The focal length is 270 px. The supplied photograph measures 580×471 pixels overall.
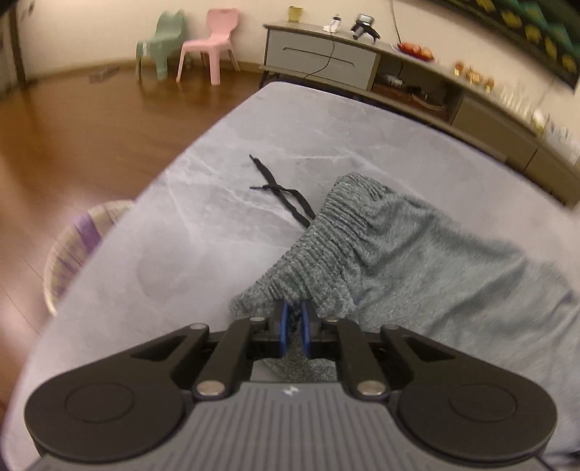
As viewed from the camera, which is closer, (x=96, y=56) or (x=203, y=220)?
(x=203, y=220)

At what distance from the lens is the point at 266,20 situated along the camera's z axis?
1.346 m

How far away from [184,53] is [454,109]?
1941mm

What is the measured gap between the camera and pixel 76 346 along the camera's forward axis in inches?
6.55

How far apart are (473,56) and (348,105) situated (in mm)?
1474

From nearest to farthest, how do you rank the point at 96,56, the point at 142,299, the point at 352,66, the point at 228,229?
the point at 142,299, the point at 228,229, the point at 352,66, the point at 96,56

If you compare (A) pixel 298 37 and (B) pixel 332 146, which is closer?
(B) pixel 332 146

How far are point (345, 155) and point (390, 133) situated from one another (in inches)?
5.63

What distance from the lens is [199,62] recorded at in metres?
1.933

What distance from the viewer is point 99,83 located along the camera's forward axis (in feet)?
6.682

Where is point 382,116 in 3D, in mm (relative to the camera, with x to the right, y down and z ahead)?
(187, -271, 493)

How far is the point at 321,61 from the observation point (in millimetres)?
1226

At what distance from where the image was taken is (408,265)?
0.235m

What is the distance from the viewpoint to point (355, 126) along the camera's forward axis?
445mm

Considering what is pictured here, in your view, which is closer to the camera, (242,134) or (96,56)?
(242,134)

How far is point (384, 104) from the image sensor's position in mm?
1328

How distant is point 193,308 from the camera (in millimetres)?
209

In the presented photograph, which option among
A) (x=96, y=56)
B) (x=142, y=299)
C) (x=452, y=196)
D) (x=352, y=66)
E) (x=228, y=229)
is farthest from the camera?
(x=96, y=56)

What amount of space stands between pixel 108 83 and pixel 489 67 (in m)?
3.403

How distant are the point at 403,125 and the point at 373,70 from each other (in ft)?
3.336

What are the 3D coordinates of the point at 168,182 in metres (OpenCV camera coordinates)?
(-0.151, -0.080, 0.304)

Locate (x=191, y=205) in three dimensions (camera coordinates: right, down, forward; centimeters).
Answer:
(-11.0, -4.7, 28.3)

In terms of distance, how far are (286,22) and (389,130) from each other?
1550 mm
